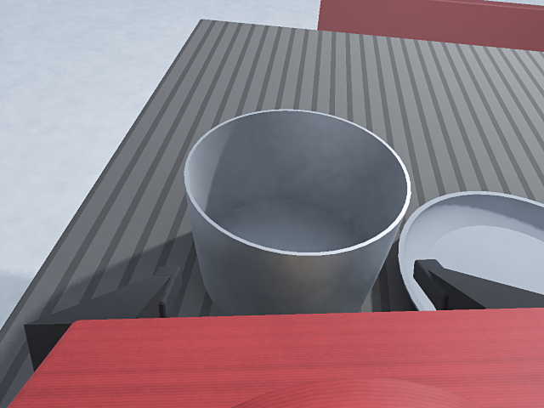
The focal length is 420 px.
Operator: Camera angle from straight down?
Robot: About 46 degrees.
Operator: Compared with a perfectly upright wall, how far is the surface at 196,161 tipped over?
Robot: About 1 degree.
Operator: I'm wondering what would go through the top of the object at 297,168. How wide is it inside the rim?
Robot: About 133 mm.
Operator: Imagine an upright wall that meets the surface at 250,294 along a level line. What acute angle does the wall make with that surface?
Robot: About 3 degrees.
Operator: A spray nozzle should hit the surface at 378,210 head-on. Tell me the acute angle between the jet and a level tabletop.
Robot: About 3 degrees.
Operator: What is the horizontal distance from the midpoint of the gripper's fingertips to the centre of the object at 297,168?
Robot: About 110 mm.
